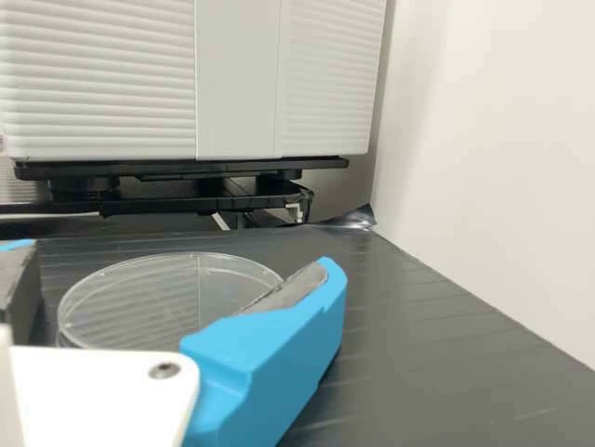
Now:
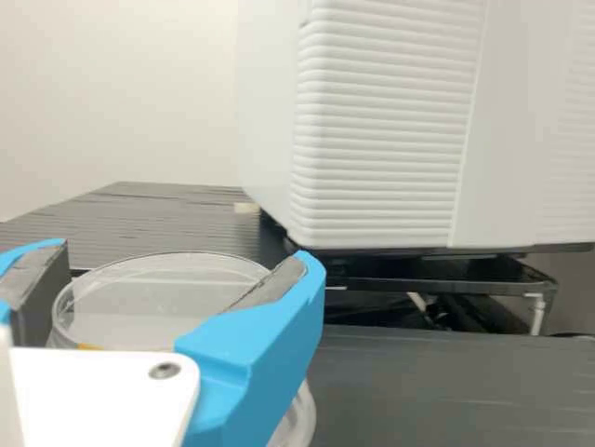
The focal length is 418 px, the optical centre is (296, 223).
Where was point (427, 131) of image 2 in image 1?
[148, 28]
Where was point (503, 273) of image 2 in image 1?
[269, 188]
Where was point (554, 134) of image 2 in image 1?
[287, 43]
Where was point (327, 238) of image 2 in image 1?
[43, 149]
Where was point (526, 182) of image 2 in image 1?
[266, 92]
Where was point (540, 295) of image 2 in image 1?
[297, 205]
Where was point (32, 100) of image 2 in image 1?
out of view
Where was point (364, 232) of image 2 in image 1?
[92, 141]
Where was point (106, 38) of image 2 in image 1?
out of view
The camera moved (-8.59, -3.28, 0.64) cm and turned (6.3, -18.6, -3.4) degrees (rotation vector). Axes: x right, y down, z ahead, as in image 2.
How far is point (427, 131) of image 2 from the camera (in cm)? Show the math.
Same point in image 1: (148, 28)
Lens distortion: small
Corrected for the turn = (148, 28) rotated by (-6.3, 18.6, 3.4) degrees = (302, 86)
Shift in x = 302 - 427 = -125 px
Pixels from centre = 302 - 296 = 6 px
Depth = (focal length · move right - pixels from centre · move ahead) / shift = (418 · (-8.59) - 6 · 0.64) / (-125) = (-3590.62 - 3.84) / (-125) = -3594.46 / (-125) = 28.8 cm
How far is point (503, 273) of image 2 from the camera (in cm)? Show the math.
Same point in image 1: (269, 188)
Lens distortion: small
Corrected for the turn = (269, 188) rotated by (-6.3, 18.6, 3.4) degrees = (408, 237)
Shift in x = 408 - 503 = -95 px
Pixels from centre = 408 - 296 = 112 px
Depth = (focal length · move right - pixels from centre · move ahead) / shift = (418 · (-8.59) - 112 · 0.64) / (-95) = (-3590.62 - 71.68) / (-95) = -3662.3 / (-95) = 38.6 cm
